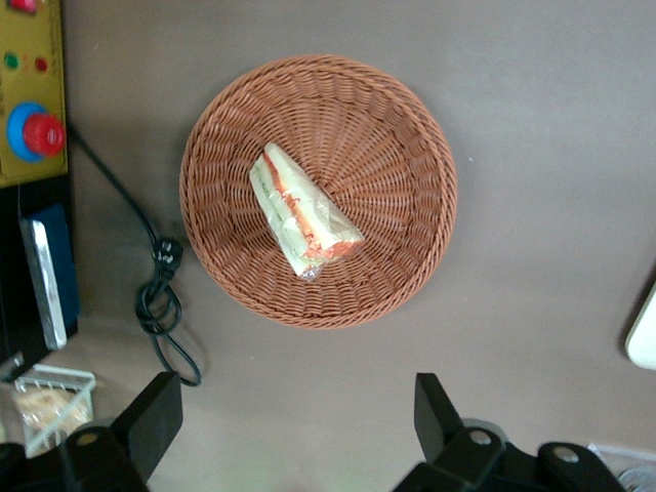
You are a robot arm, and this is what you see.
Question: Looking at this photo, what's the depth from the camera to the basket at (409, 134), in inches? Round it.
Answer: The depth is 16 inches.

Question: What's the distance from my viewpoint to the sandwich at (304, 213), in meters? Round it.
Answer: About 0.37 meters.

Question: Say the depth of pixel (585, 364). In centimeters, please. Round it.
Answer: 52 centimeters.

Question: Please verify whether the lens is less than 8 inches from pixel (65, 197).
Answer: No.

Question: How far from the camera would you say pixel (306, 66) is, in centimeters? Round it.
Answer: Somewhere near 37 centimeters.

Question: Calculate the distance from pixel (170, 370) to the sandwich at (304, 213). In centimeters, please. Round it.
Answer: Around 35 centimeters.

